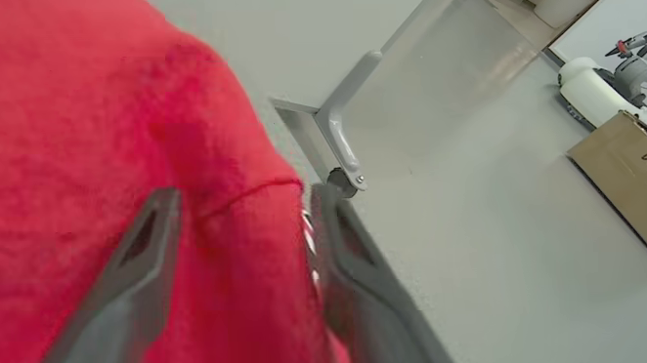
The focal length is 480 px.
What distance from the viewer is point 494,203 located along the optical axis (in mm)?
1565

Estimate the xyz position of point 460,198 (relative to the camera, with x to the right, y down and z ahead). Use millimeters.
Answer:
(375, 46, 1457)

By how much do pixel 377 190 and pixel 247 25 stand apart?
0.589 m

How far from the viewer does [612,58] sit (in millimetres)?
3274

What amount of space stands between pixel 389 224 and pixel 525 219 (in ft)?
2.204

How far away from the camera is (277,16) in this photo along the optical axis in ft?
2.510

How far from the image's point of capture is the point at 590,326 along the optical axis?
140.2 cm

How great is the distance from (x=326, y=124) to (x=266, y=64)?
0.228 m

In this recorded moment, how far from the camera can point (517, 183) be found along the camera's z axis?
1.774 meters

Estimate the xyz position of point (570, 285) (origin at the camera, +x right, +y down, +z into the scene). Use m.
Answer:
(0.671, 0.286, 1.494)

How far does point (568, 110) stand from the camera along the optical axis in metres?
2.847

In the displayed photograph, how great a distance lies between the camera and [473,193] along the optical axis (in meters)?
1.528

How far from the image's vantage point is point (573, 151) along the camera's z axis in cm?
223.8

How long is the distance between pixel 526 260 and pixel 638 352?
1.219ft

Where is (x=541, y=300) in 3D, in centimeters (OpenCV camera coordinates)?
(53.8, 29.7, 134.6)

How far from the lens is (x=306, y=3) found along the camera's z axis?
76.6 centimetres
